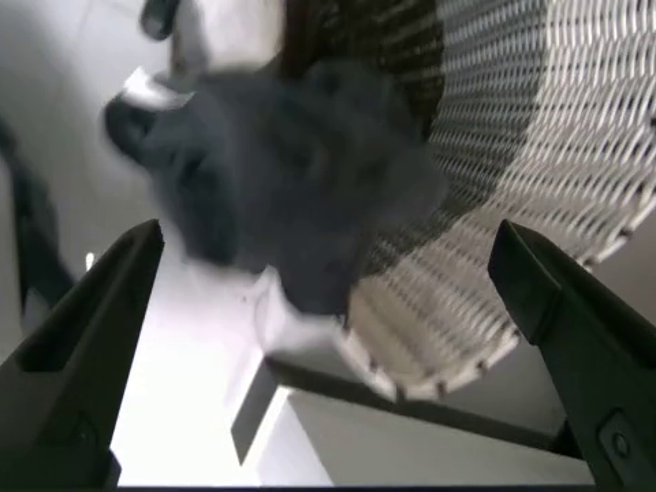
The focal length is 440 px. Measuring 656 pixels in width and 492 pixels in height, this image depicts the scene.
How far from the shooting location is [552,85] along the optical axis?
0.42m

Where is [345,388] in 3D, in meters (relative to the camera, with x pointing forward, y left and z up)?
(0.794, -0.029, -0.255)

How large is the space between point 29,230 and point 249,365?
1.491ft

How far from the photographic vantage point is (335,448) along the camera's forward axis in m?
0.57

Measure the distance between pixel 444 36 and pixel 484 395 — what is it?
750 mm

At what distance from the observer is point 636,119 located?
0.35m

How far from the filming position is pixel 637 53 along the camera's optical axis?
0.35 metres

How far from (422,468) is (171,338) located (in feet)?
1.39

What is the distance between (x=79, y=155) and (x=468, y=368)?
0.55 m

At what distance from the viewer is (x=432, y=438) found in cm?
74.8

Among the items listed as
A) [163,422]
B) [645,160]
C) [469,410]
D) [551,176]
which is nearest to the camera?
[645,160]

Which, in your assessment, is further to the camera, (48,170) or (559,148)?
(48,170)

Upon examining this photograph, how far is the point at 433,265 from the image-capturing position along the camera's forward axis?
16.08 inches

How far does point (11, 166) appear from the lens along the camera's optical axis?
356 millimetres

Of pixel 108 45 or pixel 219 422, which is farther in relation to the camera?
pixel 219 422

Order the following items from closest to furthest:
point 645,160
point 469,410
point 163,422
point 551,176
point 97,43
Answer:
point 645,160, point 551,176, point 97,43, point 163,422, point 469,410

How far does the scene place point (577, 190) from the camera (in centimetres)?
37.0

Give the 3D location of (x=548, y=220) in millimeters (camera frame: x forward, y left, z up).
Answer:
(375, -180, 21)

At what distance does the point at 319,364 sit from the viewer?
2.624 feet

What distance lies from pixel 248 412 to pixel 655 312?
73.9cm

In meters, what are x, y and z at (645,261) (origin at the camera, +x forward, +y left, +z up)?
(0.853, -0.584, -0.029)

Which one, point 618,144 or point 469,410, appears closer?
point 618,144

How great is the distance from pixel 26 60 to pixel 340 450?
0.64 meters
